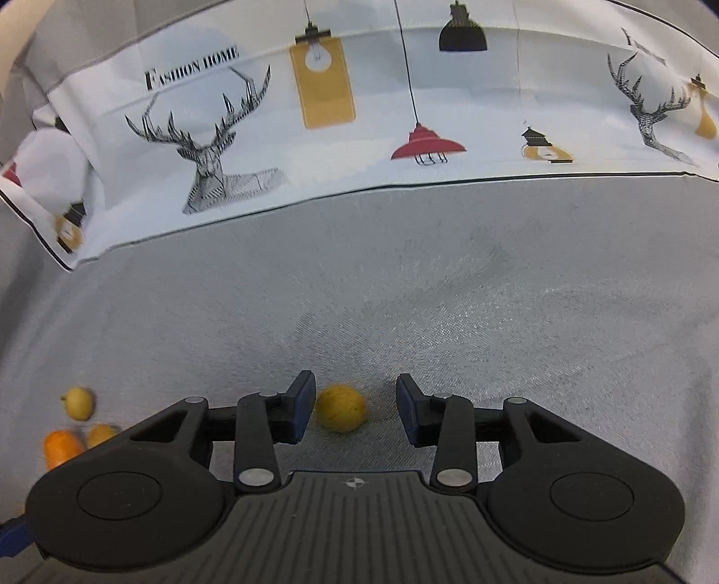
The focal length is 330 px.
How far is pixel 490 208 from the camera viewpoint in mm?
262

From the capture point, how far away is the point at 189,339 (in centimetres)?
22.4

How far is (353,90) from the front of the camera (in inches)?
13.05

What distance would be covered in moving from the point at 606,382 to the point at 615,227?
0.515 ft

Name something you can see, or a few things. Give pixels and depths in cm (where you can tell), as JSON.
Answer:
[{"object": "lone yellow fruit", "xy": [339, 407], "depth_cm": 16.5}, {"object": "white band", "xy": [360, 111]}]

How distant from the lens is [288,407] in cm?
10.1

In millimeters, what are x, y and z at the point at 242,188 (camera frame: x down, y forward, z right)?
(-123, 340, -122)

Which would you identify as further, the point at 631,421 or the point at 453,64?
the point at 453,64

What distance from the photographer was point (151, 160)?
34.9cm

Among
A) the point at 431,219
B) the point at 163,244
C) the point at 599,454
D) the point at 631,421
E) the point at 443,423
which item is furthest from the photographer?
the point at 163,244

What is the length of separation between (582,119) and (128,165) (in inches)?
23.37

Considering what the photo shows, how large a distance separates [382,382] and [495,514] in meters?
0.14

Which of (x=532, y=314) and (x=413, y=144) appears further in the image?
(x=413, y=144)

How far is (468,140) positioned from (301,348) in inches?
11.32

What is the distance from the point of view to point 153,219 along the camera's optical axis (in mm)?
336

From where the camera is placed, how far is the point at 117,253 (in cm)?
30.7

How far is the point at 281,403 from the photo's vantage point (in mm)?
103

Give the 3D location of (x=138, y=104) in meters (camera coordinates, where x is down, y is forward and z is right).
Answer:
(-0.247, 0.306, -0.273)
